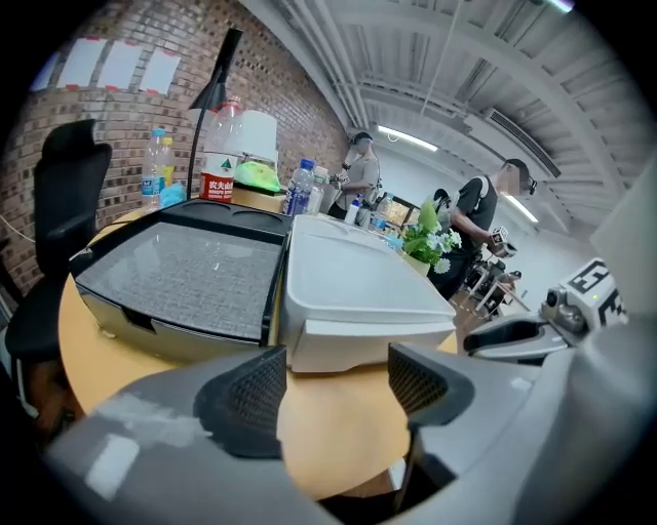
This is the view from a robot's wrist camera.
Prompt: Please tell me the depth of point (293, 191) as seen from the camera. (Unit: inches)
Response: 16 in

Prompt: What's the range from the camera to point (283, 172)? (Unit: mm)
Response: 2111 mm

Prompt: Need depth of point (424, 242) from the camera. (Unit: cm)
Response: 31 cm

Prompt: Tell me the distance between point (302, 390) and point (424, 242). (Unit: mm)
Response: 342 mm

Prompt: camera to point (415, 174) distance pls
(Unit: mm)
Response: 3315 mm

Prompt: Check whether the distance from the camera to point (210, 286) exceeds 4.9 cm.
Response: Yes

